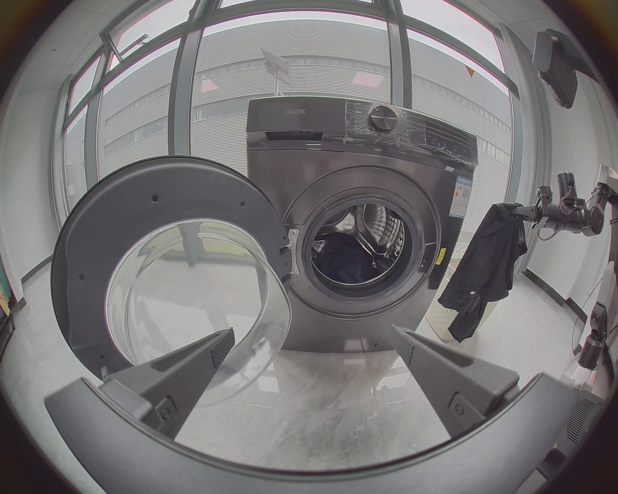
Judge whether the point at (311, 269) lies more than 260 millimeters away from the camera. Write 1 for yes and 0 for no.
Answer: 1
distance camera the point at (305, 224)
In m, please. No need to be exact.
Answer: approx. 0.41 meters
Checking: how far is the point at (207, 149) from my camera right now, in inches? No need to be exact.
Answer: approx. 39 inches
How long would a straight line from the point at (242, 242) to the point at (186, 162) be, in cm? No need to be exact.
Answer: approx. 14 centimeters
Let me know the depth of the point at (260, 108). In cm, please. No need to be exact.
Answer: approx. 29 centimeters
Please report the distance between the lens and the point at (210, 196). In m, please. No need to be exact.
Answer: approx. 0.21 meters
